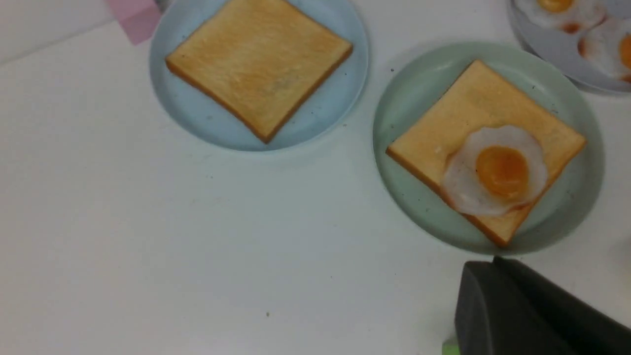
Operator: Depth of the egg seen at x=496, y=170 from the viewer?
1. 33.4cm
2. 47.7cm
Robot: 1.
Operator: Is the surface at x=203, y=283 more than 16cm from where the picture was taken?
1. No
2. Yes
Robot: 2.
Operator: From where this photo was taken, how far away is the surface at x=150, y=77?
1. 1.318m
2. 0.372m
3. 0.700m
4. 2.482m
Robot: 2.
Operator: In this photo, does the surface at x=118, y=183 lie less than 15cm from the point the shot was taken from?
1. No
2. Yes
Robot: 1.
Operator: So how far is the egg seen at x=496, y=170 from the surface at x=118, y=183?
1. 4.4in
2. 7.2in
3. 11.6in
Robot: 3.
